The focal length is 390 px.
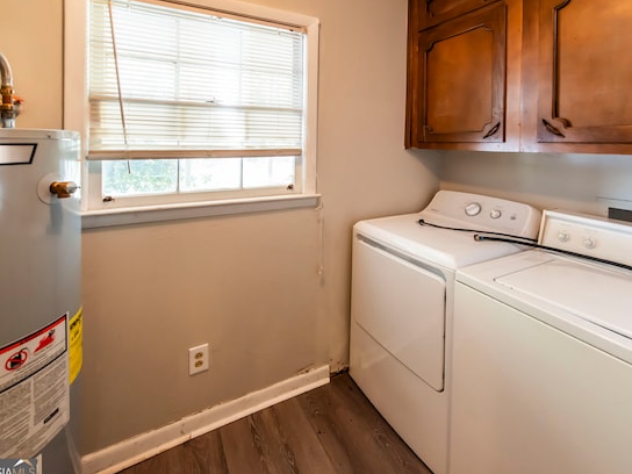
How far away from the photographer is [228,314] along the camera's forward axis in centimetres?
180

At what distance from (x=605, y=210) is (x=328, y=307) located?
1.34 meters

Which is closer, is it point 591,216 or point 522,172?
point 591,216

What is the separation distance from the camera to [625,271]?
4.22 feet

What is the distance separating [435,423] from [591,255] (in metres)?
0.87

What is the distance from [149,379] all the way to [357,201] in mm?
1263

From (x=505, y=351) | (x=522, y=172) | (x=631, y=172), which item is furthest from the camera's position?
(x=522, y=172)

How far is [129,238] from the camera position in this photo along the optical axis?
60.7 inches

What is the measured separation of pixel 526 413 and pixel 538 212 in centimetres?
97

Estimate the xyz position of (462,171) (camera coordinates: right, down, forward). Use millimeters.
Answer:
(845, -377, 2210)

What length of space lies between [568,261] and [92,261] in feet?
5.80

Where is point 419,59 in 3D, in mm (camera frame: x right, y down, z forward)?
(548, -931, 2030)

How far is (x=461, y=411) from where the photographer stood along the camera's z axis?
137cm

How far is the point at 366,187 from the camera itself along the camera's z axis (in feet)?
6.85

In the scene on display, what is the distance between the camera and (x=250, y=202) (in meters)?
1.76

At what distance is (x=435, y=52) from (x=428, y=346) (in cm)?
143

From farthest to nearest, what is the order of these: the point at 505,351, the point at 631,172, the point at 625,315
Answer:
the point at 631,172
the point at 505,351
the point at 625,315

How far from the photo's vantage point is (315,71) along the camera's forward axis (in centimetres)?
183

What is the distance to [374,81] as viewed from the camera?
201 cm

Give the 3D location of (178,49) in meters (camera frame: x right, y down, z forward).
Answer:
(-0.53, -0.73, 1.54)

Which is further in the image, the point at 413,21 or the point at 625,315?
the point at 413,21

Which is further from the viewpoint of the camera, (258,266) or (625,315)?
(258,266)

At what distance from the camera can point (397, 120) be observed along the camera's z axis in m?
2.12
